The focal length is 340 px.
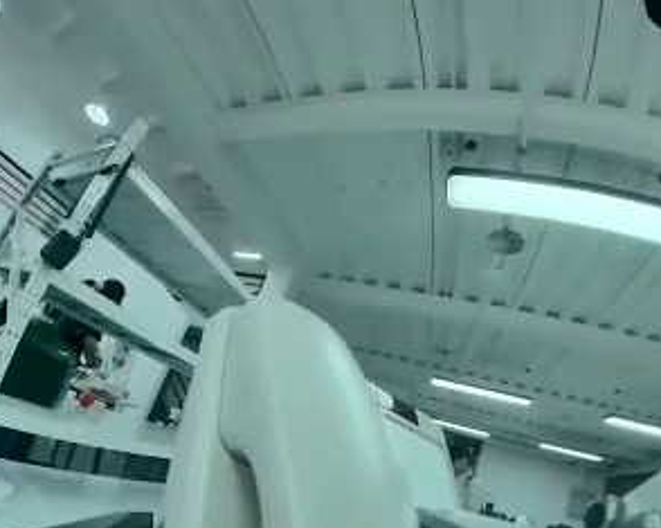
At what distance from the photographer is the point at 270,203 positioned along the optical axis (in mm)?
2696

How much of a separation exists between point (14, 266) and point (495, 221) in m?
2.462

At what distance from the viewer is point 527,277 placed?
2485 millimetres

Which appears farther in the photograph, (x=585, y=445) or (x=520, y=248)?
(x=585, y=445)

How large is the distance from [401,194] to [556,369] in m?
2.950

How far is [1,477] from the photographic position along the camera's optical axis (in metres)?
0.738

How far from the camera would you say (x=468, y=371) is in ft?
14.549

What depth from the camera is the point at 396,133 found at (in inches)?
74.06

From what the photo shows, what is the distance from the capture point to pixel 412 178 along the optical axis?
6.958 ft

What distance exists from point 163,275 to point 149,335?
0.831 m

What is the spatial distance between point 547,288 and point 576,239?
1.989 feet

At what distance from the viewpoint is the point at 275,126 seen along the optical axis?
1.856 m

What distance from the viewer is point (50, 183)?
116.3cm

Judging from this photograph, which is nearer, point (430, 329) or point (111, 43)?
point (111, 43)

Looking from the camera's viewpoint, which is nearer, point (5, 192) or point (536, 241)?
point (536, 241)

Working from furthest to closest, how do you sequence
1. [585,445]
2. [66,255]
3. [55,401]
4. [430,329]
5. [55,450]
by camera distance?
[585,445], [430,329], [55,450], [55,401], [66,255]

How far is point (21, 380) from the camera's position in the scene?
773mm

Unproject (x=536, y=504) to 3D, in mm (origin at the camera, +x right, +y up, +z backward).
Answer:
(4005, -4153, -4854)

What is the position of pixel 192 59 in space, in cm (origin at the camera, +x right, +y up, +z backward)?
(-73.1, 119.4, -175.3)

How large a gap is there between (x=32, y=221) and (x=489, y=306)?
7578 mm

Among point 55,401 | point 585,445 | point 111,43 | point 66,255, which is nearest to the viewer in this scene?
point 66,255

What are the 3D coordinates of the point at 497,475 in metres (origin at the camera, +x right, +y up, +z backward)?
(3.306, -3.772, -5.334)

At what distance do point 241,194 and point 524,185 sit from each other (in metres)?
1.734
